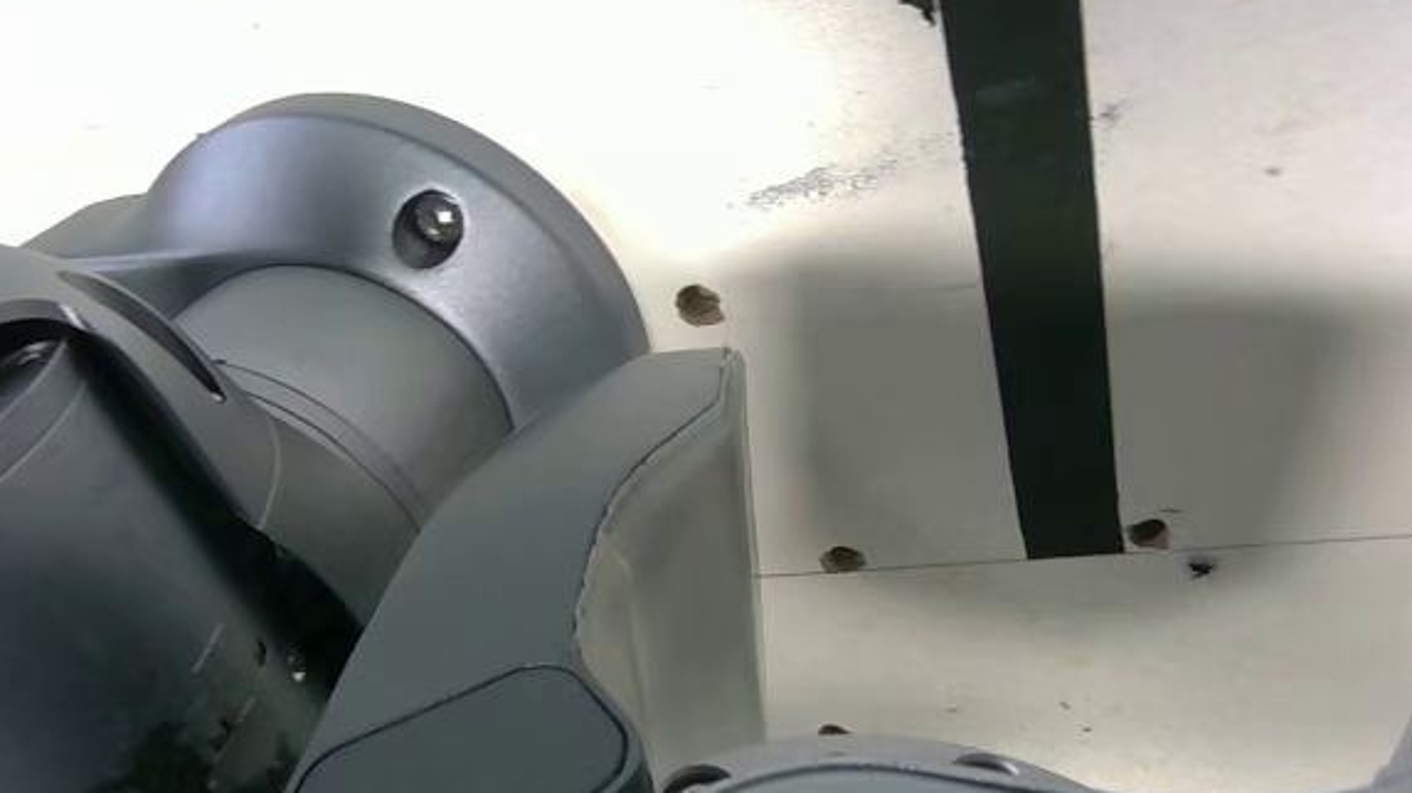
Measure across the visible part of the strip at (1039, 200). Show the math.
Physical size: about 2.0 cm
Edges: (972, 210), (1094, 193)
Apparent size = sqrt((1094 - 972)^2 + (210 - 193)^2) = 123 px
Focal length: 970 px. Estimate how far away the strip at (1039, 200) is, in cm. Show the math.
Depth = focal length * physical size / apparent size = 970 * 2.0 / 123 = 15.8 cm
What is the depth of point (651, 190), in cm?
17.0
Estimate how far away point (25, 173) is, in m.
0.193
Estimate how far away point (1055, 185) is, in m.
0.157
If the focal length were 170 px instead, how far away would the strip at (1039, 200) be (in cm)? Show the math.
Depth = focal length * physical size / apparent size = 170 * 2.0 / 123 = 2.8 cm
